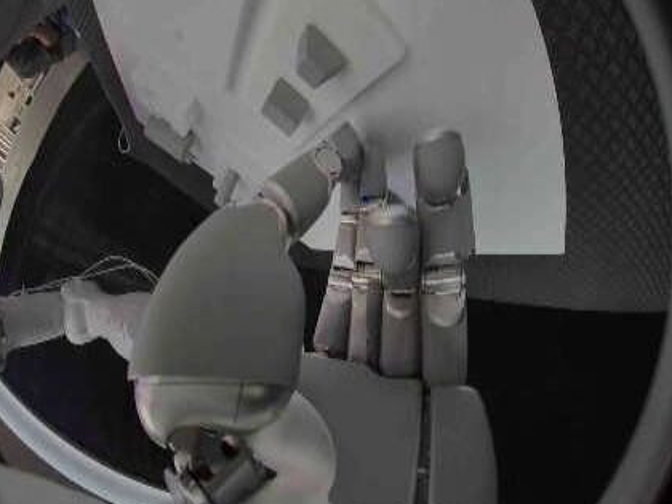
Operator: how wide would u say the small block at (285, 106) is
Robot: 0.020m
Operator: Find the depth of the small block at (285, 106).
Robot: 0.106m
